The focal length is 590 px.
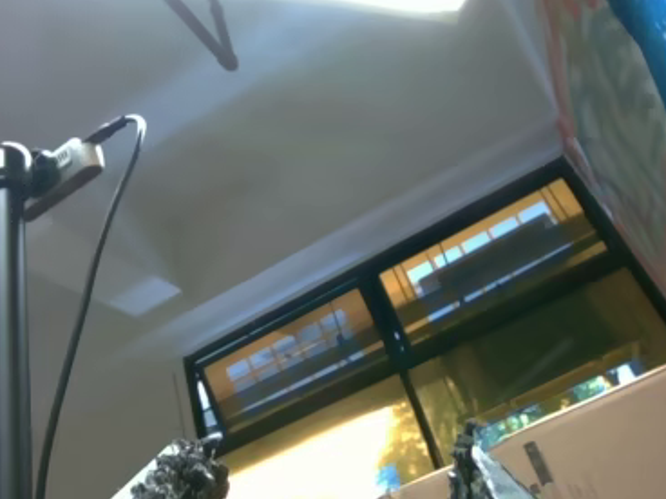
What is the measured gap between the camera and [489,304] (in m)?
3.10

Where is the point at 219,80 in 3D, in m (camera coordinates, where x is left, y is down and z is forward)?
(0.475, -0.710, 2.479)

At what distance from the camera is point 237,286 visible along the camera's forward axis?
3368 millimetres

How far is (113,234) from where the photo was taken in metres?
2.90

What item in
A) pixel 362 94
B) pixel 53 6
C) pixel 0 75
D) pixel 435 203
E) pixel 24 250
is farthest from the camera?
pixel 435 203

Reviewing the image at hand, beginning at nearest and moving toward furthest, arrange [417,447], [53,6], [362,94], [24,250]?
[24,250] → [53,6] → [362,94] → [417,447]

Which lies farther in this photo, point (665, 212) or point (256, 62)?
point (256, 62)

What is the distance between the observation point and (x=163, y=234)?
306.9cm

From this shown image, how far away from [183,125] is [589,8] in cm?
168.1

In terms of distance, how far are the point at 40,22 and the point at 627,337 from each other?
2.80 meters

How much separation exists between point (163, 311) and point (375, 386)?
4.254 ft

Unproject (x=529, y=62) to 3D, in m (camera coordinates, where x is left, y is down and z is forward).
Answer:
(-0.892, -0.850, 2.664)

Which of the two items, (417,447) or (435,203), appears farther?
(435,203)

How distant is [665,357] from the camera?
103.86 inches

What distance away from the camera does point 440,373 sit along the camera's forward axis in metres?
3.08

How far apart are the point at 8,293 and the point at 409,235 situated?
3.11 metres

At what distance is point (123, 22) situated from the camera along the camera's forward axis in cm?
219.4

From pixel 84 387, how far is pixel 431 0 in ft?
10.22

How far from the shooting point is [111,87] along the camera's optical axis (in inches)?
94.06

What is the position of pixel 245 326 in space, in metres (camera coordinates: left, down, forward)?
(0.549, 0.483, 3.686)

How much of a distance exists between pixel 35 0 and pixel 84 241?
108.4cm

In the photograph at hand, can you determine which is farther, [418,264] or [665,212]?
[418,264]

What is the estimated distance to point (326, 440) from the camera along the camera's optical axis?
3.20 metres
